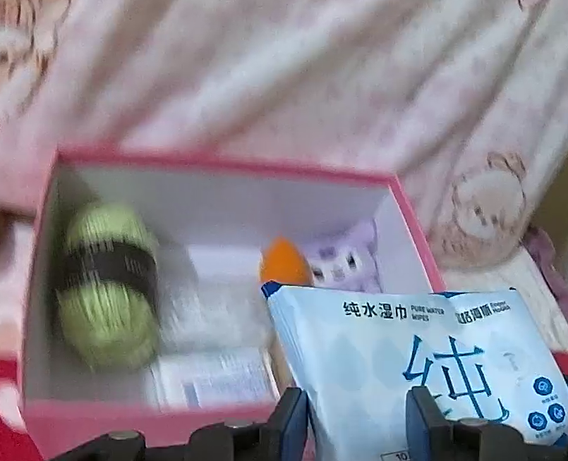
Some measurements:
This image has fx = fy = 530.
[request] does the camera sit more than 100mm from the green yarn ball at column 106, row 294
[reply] Yes
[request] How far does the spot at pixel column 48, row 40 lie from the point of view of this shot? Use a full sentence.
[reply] Looking through the camera, the spot at pixel column 48, row 40 is about 345mm away.
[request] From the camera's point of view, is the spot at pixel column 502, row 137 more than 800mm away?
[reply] No
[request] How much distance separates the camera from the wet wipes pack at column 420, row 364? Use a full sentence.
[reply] The distance from the camera to the wet wipes pack at column 420, row 364 is 174mm.
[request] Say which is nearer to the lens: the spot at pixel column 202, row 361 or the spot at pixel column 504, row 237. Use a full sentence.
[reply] Of the spot at pixel column 202, row 361 and the spot at pixel column 504, row 237, the camera is closer to the spot at pixel column 202, row 361.
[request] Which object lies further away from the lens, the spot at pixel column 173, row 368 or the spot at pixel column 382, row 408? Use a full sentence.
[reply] Ranking the spot at pixel column 173, row 368 and the spot at pixel column 382, row 408 by depth, the farther comes out as the spot at pixel column 173, row 368.
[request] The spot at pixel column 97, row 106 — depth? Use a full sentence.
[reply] The distance from the camera to the spot at pixel column 97, row 106 is 384mm.
